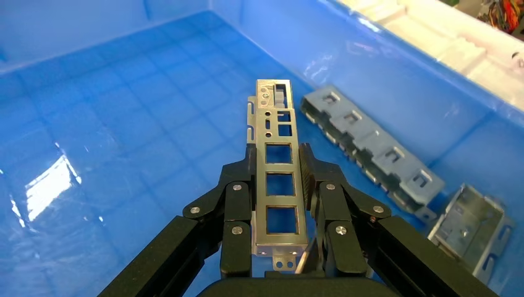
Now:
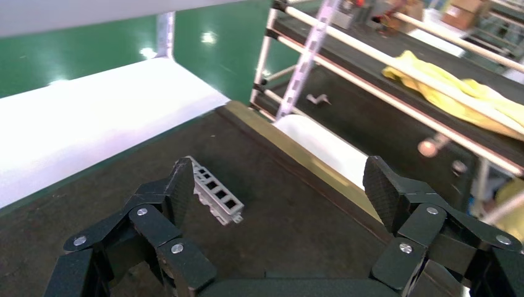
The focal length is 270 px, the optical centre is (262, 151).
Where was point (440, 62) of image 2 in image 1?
out of view
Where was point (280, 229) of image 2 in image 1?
out of view
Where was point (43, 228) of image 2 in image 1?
out of view
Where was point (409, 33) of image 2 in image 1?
out of view
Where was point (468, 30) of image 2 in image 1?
out of view
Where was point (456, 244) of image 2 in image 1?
on the gripper
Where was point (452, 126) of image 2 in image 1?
out of view
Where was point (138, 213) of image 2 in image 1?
on the gripper
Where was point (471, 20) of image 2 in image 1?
out of view
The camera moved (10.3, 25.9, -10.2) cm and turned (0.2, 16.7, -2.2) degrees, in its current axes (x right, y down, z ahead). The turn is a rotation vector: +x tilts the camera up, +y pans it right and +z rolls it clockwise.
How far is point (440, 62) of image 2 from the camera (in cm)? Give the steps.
In image 1: out of view, so can't triangulate
Depth by eye ≈ 118.2 cm
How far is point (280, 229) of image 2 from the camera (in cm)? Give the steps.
In image 1: out of view, so can't triangulate
Depth by eye ≈ 39.9 cm
